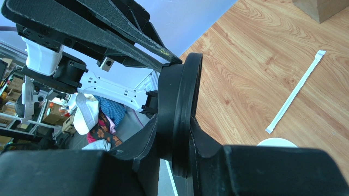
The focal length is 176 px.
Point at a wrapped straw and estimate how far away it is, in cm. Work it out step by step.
Pixel: (294, 91)
Opposite edges: (267, 132), (322, 50)
Size in pixels = sqrt((322 - 267)^2 + (132 - 50)^2) = 99 px
Actual size ≈ 23.7 cm
Depth = focal length * actual size / size in pixels = 176 * 23.7 / 99 = 42.1 cm
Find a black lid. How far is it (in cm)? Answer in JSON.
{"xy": [182, 110], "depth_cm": 10.2}
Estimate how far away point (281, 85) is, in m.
0.454
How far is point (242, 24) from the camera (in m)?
0.625
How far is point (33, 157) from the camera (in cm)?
3.3
